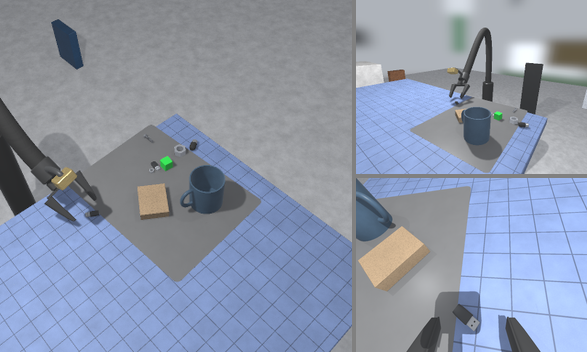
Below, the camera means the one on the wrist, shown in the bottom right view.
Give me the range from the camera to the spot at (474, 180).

Roughly 29.6 centimetres from the viewpoint.

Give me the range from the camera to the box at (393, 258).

Roughly 18.7 centimetres from the viewpoint.

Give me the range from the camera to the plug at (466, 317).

Roughly 14.2 centimetres from the viewpoint.

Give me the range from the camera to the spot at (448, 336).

Roughly 14.3 centimetres from the viewpoint.

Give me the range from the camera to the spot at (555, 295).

Roughly 14.5 centimetres from the viewpoint.

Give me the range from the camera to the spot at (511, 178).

Roughly 27.4 centimetres from the viewpoint.

